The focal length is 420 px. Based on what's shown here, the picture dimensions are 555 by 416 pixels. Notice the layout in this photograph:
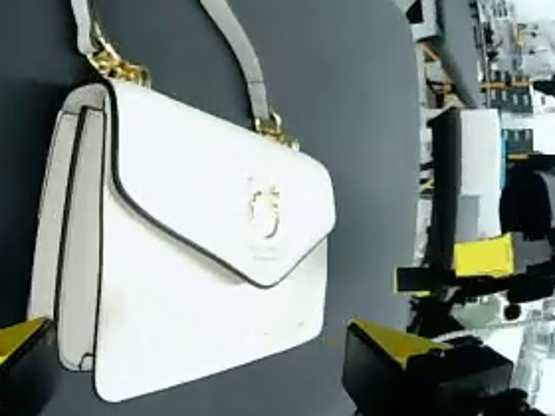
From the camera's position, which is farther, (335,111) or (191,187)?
(335,111)

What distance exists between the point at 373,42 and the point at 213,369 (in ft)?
1.69

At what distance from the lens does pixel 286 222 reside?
0.836 feet

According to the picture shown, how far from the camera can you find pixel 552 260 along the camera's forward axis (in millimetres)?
286

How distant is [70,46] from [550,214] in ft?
1.23

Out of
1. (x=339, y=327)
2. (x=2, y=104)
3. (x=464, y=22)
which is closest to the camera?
(x=2, y=104)

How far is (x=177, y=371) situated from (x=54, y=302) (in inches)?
2.60

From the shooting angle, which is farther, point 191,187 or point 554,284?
point 554,284

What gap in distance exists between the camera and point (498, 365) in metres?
0.08

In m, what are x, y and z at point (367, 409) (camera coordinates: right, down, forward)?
(0.026, 0.053, 0.101)

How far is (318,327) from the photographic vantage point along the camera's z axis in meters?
0.32

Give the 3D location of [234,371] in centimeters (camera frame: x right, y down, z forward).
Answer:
(-3.0, 13.1, 31.9)

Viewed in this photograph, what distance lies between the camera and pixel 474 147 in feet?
5.03

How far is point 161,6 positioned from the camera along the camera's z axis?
233mm

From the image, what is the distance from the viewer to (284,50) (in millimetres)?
356

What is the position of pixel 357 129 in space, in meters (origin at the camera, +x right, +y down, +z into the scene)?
(0.101, -0.095, 0.509)

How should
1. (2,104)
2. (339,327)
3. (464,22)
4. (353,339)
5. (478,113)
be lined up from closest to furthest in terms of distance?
(353,339)
(2,104)
(339,327)
(478,113)
(464,22)

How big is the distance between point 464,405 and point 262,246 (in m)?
0.16

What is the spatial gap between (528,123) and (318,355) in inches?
201.95

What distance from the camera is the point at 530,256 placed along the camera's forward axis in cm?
27.9

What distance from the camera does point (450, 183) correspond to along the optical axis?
1515 millimetres

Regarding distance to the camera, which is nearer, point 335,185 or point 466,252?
point 466,252

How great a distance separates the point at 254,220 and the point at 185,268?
53 millimetres
